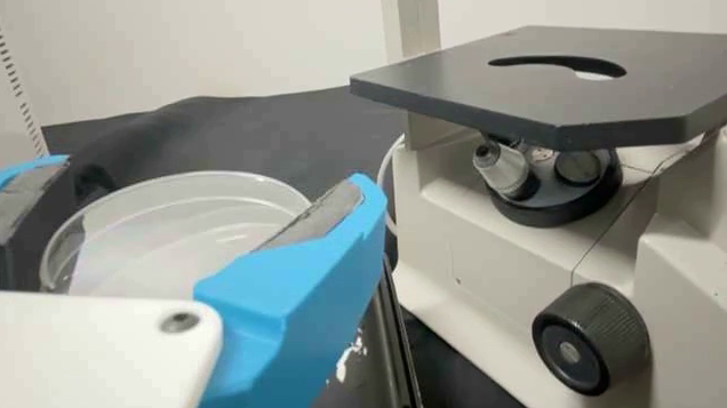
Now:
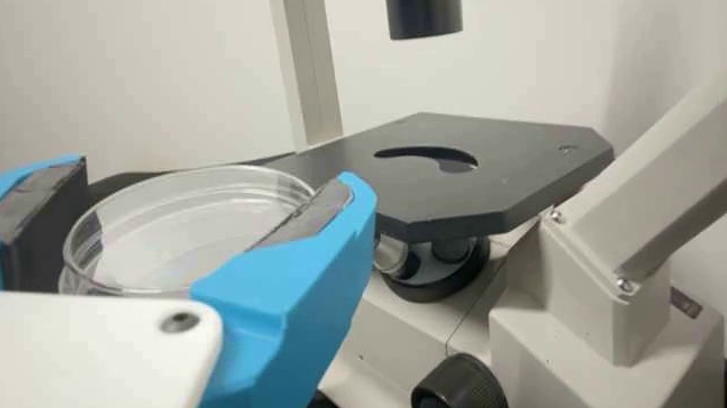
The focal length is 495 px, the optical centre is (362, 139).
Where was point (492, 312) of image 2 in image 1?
[643, 237]
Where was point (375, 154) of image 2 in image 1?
[489, 63]
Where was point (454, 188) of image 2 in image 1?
[603, 94]
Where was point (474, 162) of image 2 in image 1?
[622, 71]
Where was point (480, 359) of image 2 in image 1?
[618, 289]
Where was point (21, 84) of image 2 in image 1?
[105, 8]
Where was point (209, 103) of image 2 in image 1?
[283, 31]
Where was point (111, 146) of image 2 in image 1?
[190, 73]
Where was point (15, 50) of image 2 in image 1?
out of view
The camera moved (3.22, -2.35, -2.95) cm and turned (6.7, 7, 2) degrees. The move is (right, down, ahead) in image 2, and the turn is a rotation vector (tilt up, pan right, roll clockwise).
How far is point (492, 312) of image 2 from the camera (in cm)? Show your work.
In image 1: (643, 237)
Lens distortion: small
Corrected for the turn = (643, 237) rotated by (-6.7, -7, -2) degrees = (578, 282)
Parallax in x = 578 − 492 = 86 px
Pixels from centre = 578 − 362 = 216 px
Depth = (focal length × move right − pixels from centre × move ahead) ÷ parallax = (495 × 3.22 − 216 × (-2.95)) ÷ 86 = (1593.9 − (-637.2)) ÷ 86 = 2231.1 ÷ 86 = 25.9 cm
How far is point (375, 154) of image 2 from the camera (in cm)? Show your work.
In image 1: (489, 63)
Lens distortion: small
Corrected for the turn = (489, 63) rotated by (-6.7, -7, -2) degrees = (423, 119)
Parallax in x = 423 − 375 = 48 px
Pixels from centre = 423 − 362 = 61 px
Depth = (focal length × move right − pixels from centre × move ahead) ÷ parallax = (495 × 3.22 − 61 × (-2.95)) ÷ 48 = (1593.9 − (-179.95)) ÷ 48 = 1773.85 ÷ 48 = 37.0 cm
